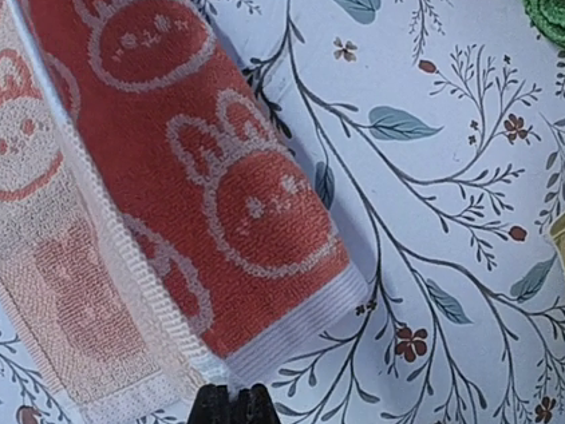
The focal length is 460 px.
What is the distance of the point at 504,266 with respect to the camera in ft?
0.615

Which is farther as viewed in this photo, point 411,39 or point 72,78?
point 411,39

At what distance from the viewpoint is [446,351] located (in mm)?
183

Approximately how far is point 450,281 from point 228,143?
0.108 metres

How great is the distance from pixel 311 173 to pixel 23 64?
0.130 m

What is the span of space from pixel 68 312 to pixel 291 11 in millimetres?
155

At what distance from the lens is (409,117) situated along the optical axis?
18.4 cm

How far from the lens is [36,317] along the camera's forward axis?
16.4 cm

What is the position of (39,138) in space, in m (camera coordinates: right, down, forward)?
(-0.099, -0.029, 0.166)

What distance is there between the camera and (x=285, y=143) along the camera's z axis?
0.583 ft

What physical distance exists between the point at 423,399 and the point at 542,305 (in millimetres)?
71

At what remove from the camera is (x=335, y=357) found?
178 mm

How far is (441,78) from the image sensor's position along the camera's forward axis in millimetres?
186

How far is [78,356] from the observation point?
0.544ft

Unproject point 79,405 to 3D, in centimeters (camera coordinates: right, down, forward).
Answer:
(-8.1, 8.2, 16.4)

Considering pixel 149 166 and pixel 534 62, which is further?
pixel 534 62

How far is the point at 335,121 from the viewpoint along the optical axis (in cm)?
18.0

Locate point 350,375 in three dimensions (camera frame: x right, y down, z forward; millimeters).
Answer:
(28, 67, 178)

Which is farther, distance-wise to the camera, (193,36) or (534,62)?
(534,62)

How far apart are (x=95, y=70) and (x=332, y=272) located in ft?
0.387
